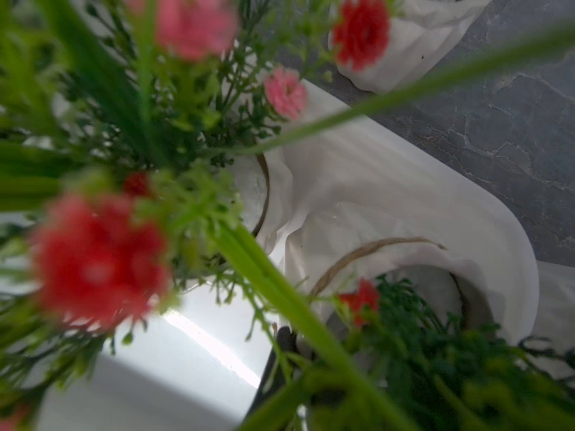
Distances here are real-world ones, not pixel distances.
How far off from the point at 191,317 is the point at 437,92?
254 mm

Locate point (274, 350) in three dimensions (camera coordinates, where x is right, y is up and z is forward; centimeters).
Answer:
(-0.4, -4.4, 8.7)

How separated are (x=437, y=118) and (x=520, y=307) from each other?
0.139 m

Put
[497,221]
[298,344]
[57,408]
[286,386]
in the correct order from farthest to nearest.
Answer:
[57,408]
[497,221]
[298,344]
[286,386]

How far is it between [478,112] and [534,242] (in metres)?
0.113

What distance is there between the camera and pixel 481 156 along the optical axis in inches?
7.45

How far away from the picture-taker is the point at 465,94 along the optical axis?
0.189 m

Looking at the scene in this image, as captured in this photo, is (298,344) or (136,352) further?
(136,352)

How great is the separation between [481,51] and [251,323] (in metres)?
0.281

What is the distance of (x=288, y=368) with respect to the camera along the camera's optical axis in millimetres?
73

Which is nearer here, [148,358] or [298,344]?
[298,344]

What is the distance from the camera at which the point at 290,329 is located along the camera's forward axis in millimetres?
92

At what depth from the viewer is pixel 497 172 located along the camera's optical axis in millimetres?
189

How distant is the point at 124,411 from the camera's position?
0.596ft

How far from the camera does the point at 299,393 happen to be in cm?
6.0

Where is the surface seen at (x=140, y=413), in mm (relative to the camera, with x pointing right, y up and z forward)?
(-103, -131, 183)

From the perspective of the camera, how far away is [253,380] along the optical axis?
18.7cm

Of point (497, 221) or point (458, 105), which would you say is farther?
point (458, 105)

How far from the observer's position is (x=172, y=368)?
18.6cm

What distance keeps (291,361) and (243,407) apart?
0.147m

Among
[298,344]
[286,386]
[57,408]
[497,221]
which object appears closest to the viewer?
[286,386]

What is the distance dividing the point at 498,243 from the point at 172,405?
237 millimetres

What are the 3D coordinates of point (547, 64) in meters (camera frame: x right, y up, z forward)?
(0.226, 0.122, 0.189)
